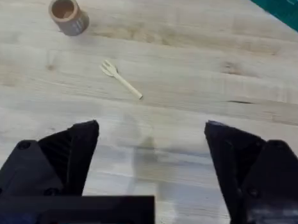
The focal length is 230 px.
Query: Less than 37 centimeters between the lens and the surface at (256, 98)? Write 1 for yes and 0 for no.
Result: 0
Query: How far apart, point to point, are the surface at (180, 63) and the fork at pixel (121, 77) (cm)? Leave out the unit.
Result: 12.9
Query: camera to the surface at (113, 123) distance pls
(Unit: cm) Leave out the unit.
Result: 48.1
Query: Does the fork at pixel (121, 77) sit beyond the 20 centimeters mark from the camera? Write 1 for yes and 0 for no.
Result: 1
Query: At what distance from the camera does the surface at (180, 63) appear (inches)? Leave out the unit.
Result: 19.7
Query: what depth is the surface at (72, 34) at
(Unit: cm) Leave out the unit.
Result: 50.3
